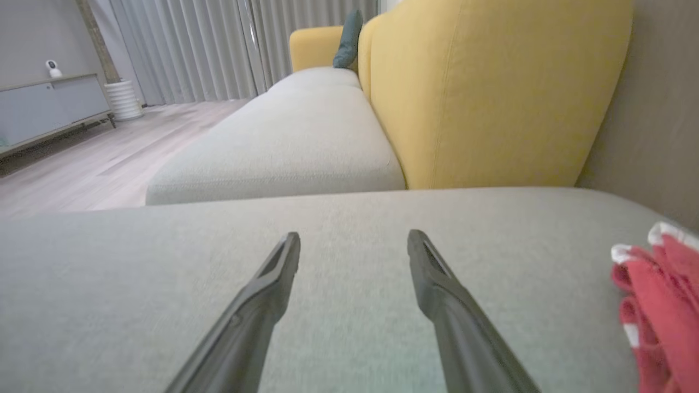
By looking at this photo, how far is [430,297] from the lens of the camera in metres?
0.081

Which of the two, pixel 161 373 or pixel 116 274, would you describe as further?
pixel 116 274

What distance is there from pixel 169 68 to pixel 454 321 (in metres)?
4.297

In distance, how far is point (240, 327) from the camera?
67 millimetres

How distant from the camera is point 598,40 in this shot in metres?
0.365

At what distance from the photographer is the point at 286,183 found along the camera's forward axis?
0.535 metres

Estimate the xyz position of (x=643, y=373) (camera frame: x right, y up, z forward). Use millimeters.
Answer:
(173, -91, 147)

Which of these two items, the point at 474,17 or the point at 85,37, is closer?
the point at 474,17

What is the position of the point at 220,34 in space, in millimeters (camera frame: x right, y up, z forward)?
(-1497, 2138, 3056)

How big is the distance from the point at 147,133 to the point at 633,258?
9.544 feet

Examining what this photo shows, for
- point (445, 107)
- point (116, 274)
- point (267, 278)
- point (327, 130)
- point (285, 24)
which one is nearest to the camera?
point (267, 278)

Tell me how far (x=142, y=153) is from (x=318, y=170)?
1.854 m

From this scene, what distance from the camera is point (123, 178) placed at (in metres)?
1.450

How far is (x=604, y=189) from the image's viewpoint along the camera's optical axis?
17.83 inches

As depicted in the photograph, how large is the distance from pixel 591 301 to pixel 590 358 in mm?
54

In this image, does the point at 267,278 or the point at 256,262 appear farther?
the point at 256,262

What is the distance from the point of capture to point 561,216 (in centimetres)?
30.1

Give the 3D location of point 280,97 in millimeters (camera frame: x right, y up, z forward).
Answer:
(-287, 501, 1106)

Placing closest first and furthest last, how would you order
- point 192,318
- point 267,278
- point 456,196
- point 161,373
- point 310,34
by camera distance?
point 267,278 < point 161,373 < point 192,318 < point 456,196 < point 310,34

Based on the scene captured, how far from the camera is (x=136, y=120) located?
8.970ft

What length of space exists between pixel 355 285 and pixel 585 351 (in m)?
0.159

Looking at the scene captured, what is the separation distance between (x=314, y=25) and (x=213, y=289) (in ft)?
12.028

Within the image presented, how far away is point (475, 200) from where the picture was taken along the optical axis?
34.0cm
